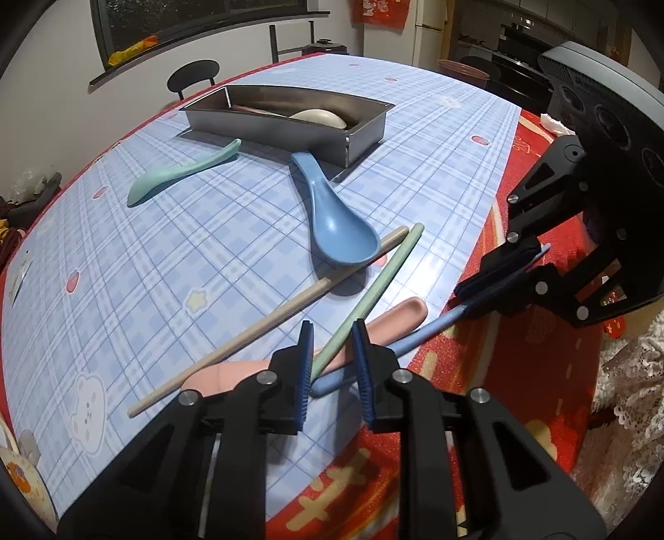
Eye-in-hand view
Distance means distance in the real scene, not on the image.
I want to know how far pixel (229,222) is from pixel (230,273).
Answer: I'd say 4.9 cm.
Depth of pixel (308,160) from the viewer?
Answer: Close to 19.9 cm.
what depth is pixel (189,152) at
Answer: 26.3 cm from the camera.
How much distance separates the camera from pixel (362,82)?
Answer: 39.1 cm.
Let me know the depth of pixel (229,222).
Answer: Depth: 18.8 cm.
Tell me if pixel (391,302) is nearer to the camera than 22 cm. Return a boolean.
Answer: true
